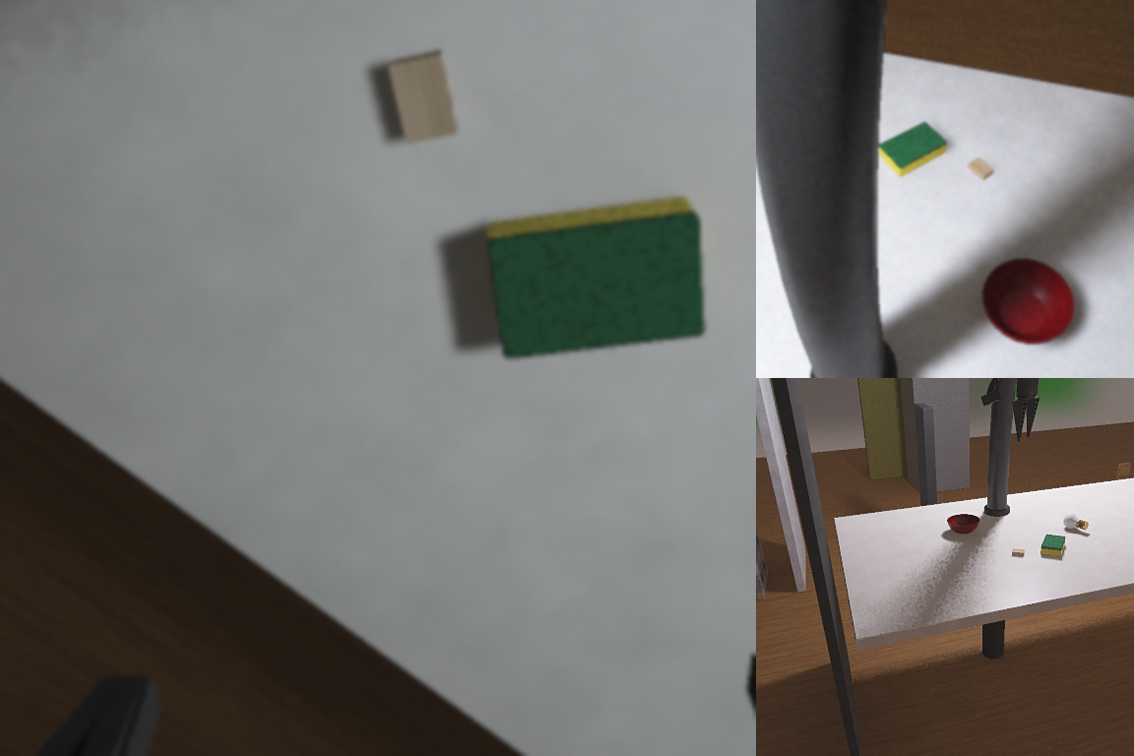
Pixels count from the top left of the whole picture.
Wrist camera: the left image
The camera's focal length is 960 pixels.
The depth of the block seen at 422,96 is 372 mm.
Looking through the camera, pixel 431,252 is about 417 mm away.
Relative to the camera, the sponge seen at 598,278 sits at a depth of 389 mm.
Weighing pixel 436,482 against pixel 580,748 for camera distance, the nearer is pixel 436,482.
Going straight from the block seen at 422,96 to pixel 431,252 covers 72 mm.
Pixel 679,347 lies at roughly 430 mm from the camera.
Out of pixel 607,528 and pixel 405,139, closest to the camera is pixel 405,139.
